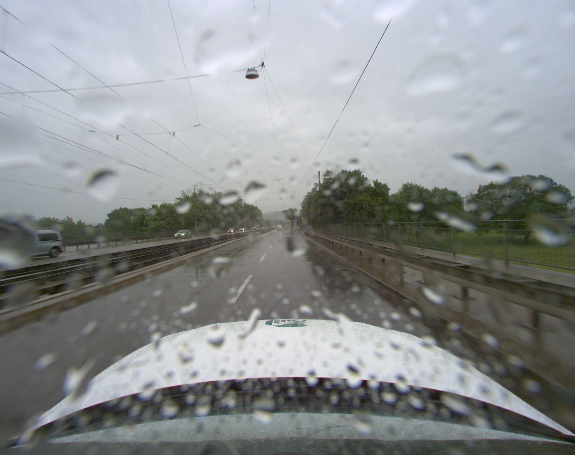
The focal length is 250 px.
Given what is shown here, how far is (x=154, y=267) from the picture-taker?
8937 mm

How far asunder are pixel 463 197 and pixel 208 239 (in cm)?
6172

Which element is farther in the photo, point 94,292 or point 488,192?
point 488,192

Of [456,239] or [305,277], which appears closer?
[305,277]

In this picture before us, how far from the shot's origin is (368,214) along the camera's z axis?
3516 centimetres

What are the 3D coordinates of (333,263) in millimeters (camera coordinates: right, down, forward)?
(1758, 1355, 9712)

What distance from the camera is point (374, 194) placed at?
38243 millimetres

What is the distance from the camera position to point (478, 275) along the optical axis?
13.1 feet

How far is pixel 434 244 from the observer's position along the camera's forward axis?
1148cm

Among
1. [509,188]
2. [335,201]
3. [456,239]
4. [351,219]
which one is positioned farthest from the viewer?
[509,188]

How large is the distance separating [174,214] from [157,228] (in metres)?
4.89

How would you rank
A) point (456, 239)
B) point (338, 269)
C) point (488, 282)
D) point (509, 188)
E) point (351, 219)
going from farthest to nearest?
point (509, 188) > point (351, 219) > point (456, 239) > point (338, 269) > point (488, 282)

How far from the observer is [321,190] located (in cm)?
4216

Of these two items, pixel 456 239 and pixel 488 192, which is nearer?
pixel 456 239

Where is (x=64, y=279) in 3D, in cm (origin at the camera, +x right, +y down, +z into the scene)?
(-684, 158, 761)

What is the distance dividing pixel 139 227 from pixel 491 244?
2668 inches

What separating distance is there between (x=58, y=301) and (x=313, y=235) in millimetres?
26300

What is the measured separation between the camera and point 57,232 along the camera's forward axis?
16.9 m

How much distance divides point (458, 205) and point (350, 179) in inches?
1295

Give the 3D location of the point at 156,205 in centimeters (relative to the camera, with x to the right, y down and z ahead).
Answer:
(-3486, -575, 6619)

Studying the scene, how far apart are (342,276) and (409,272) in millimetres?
1814

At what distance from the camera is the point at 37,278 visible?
23.3 ft

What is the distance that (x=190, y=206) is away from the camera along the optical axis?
72.5 m
